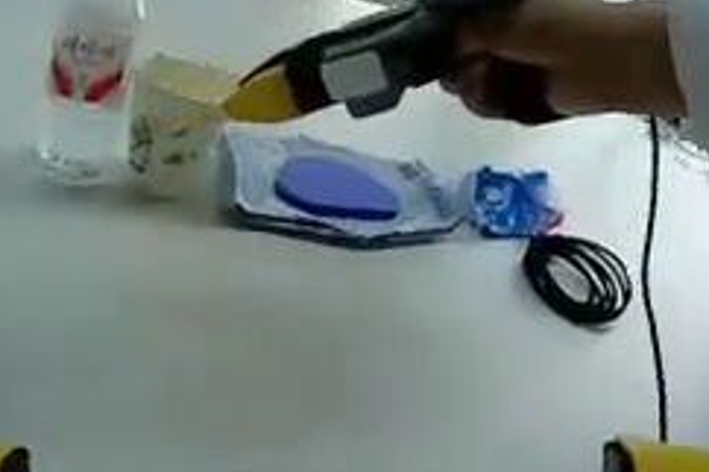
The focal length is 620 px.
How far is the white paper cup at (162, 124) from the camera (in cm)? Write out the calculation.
Physical size ≈ 5.6 cm
Edges: (133, 117), (215, 139)
Size in the image = √((215 − 133)² + (139 − 117)²) = 85 px
Depth = focal length × physical size / size in the image = 620 × 5.6 / 85 = 40.8 cm
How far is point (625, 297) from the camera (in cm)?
49.4
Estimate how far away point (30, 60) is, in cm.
53.3
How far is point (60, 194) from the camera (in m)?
0.378
